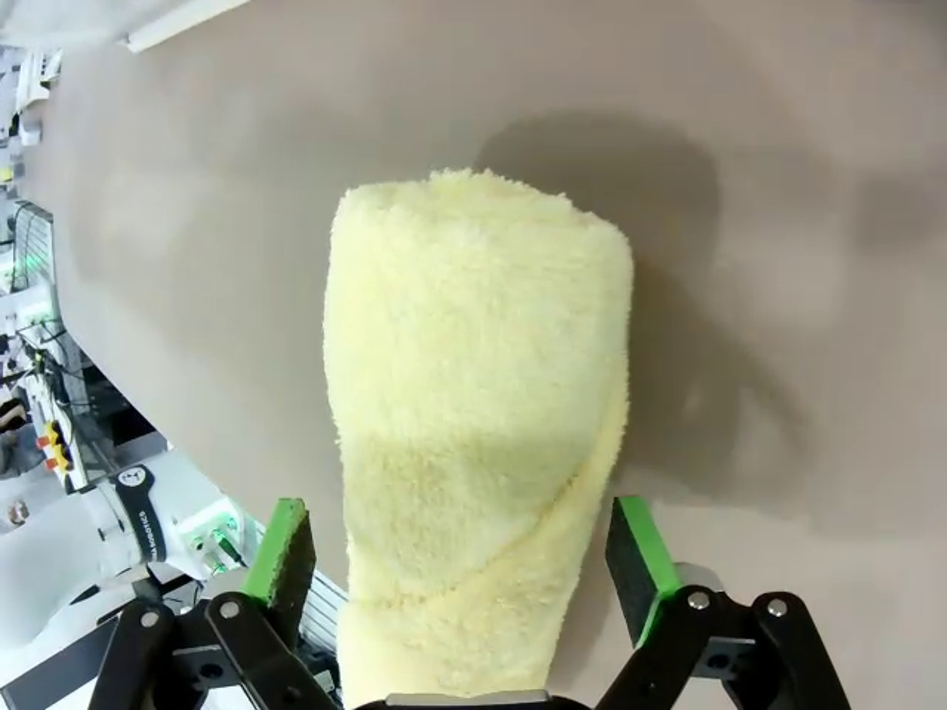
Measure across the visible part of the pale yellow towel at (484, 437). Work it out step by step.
Real size ≈ 6.8 cm
Endpoints: (338, 437), (622, 437)
Size in the image = 622 - 338 = 284 px
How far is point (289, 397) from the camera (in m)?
0.262
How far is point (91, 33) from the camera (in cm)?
23.3
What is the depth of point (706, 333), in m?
0.140
